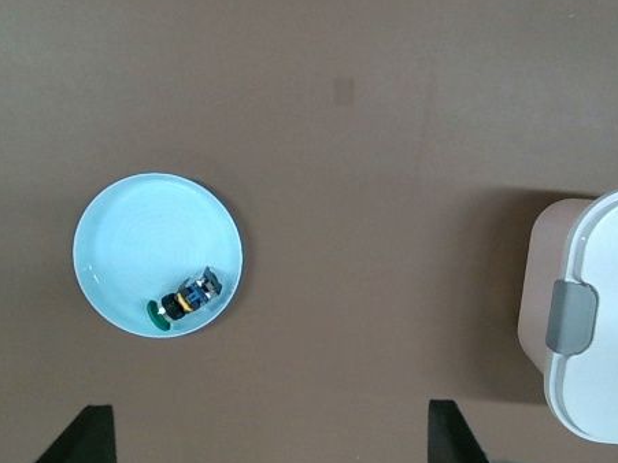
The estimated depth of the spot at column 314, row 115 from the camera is 23 in.
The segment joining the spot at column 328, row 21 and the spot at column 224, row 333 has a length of 14 in.
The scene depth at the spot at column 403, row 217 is 24 in.
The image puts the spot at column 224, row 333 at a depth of 24 in.
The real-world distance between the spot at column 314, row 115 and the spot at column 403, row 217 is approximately 6 in.
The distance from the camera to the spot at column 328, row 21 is 22 in.
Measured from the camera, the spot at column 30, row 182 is 23 in away.
